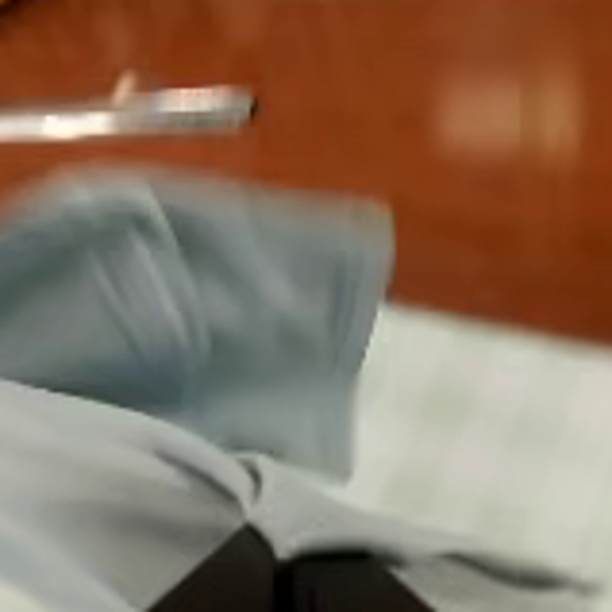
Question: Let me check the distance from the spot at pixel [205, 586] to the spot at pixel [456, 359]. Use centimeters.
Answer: Looks like 56.8 centimeters.

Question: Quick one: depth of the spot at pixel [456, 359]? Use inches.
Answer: Roughly 27.4 inches from the viewpoint.

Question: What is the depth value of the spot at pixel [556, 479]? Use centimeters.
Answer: Roughly 62.4 centimeters.

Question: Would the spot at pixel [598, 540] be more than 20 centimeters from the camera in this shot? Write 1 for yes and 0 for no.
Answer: 1

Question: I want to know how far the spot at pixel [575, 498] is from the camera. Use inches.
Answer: 24.2 inches.

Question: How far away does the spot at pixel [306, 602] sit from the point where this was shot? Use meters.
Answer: 0.146 meters.

